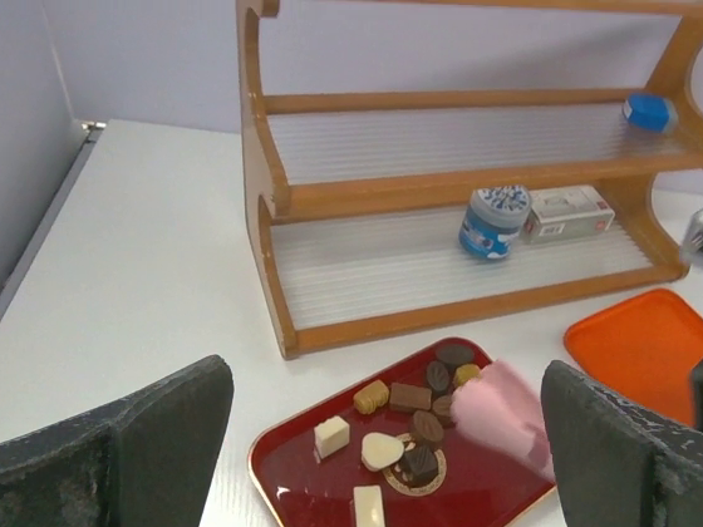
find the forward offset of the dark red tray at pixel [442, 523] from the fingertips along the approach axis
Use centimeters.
5.5 cm
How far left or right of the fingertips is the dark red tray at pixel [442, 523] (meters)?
0.034 m right
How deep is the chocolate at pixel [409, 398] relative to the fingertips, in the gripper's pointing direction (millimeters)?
157 mm
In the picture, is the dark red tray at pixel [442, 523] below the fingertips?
yes
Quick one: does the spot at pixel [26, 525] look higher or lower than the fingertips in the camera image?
lower
